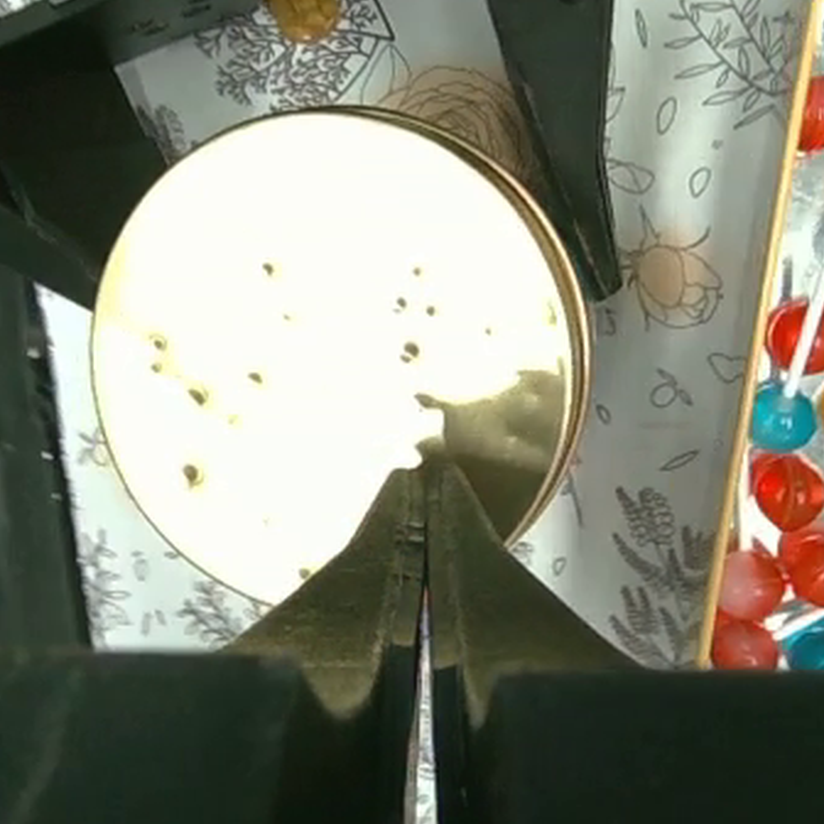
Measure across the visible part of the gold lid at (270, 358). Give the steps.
Real size ≈ 8.0 cm
Endpoints: (99, 403), (572, 281)
Size in the image = √((572 - 99)² + (403 - 281)²) = 488 px
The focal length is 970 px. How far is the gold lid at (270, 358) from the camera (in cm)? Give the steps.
Distance = focal length · real size / size in the image = 970 · 8.0 / 488 = 15.9 cm
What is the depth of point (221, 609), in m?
0.23
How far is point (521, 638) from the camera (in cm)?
8.2
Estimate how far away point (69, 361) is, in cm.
23.6
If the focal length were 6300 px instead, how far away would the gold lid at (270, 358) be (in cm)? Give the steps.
Distance = focal length · real size / size in the image = 6300 · 8.0 / 488 = 103.3 cm
